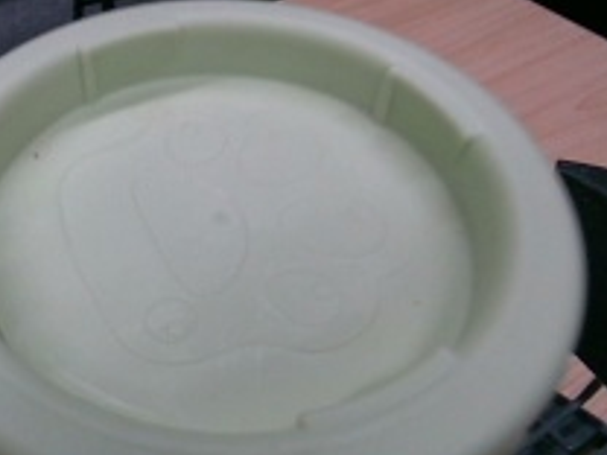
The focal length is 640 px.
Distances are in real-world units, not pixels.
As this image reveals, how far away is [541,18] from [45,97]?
453 mm

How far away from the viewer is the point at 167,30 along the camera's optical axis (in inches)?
3.26

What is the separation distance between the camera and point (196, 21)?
3.31 inches

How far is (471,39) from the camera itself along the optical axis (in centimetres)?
43.8

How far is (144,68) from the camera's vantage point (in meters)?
0.084

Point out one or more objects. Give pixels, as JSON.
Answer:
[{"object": "pale green round bowl", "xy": [226, 258]}]

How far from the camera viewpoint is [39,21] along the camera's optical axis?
150.2 cm

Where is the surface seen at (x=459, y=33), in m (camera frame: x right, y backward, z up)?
(0.103, -0.442, 0.131)

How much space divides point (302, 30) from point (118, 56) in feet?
0.083

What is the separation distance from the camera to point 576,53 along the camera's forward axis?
43.8 cm

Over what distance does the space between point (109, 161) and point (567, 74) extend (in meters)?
0.399

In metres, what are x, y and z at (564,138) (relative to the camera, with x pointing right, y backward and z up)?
(0.141, -0.378, 0.050)

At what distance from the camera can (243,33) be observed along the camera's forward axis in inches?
3.38

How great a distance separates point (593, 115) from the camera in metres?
0.396
